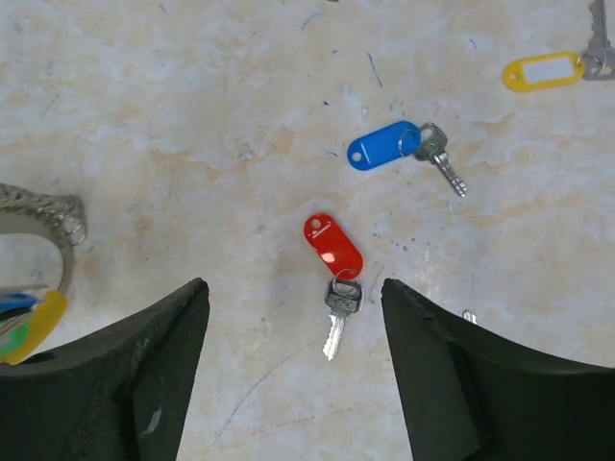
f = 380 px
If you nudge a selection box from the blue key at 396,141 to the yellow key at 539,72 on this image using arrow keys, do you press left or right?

Right

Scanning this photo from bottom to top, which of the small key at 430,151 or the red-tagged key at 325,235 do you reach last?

The small key

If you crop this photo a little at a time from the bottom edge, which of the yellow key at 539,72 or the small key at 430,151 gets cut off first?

The small key

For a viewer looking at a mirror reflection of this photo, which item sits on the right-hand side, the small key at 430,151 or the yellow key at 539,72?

The small key

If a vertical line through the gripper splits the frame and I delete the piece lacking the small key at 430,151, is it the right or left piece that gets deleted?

Left

